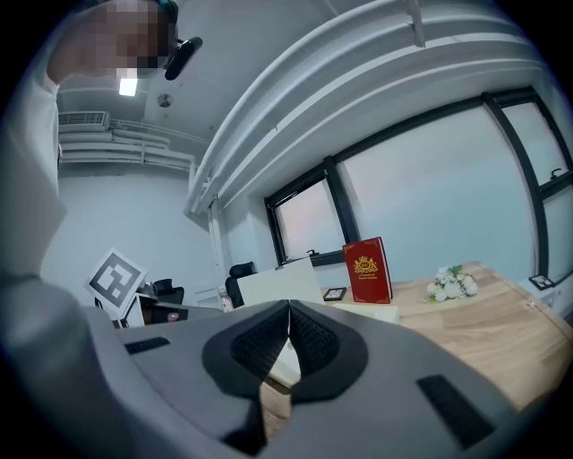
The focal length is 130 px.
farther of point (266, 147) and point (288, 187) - Point (288, 187)
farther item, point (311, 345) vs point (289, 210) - Point (289, 210)
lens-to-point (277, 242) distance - 5.3 feet
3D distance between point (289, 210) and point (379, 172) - 3.2 feet
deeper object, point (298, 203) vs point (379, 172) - Point (298, 203)
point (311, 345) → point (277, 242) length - 5.1 feet
